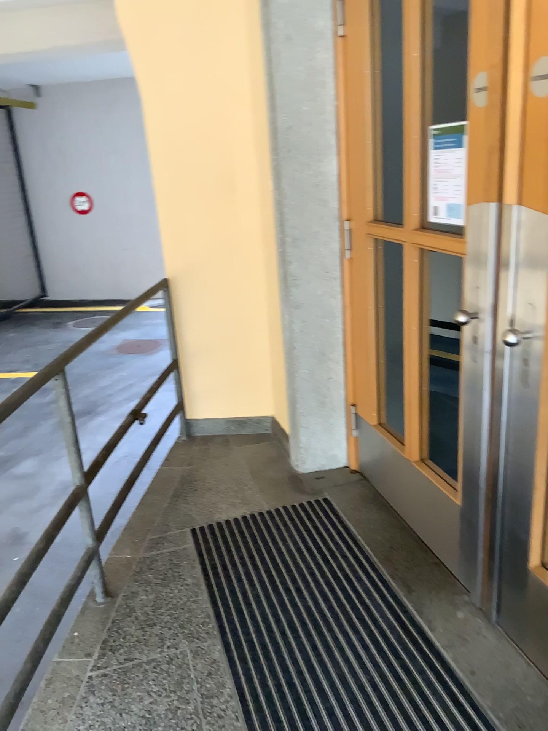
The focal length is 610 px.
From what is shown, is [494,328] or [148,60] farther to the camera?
[148,60]

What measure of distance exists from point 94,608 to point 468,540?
1.35 meters

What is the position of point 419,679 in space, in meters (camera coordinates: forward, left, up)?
(1.80, -0.44, -0.96)

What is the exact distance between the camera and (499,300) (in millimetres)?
1705

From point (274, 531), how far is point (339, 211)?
54.9 inches

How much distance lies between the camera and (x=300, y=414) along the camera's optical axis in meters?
2.96

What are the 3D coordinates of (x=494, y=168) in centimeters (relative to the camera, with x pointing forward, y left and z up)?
(163, -59, 51)

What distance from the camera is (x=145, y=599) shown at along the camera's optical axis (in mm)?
2205

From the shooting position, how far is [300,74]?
2.42 m

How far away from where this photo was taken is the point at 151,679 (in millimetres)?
1864

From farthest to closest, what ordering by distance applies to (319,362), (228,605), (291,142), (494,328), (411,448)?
(319,362)
(291,142)
(411,448)
(228,605)
(494,328)

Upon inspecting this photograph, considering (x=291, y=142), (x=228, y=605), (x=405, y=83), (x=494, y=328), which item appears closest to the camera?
(x=494, y=328)

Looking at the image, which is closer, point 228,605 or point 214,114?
point 228,605

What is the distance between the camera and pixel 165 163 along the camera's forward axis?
309cm

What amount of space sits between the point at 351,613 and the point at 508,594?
52 cm

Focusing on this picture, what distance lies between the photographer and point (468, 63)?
170 cm

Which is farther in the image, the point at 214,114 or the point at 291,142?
the point at 214,114

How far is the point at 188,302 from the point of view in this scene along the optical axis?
3.31 m

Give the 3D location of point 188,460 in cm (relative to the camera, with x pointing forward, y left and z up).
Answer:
(329, 46, -55)

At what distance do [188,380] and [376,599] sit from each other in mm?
1753

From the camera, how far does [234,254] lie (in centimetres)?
323

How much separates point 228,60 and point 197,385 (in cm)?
171

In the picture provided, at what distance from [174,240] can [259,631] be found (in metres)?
1.98
